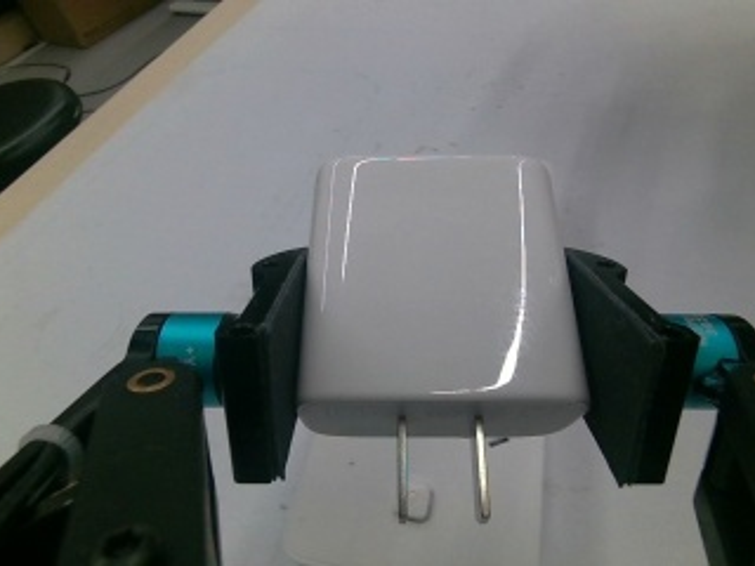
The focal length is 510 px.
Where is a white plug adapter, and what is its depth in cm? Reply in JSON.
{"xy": [444, 350], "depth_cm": 8.7}
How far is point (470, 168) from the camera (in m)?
0.11
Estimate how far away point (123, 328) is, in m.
0.29
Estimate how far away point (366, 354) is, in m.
0.09
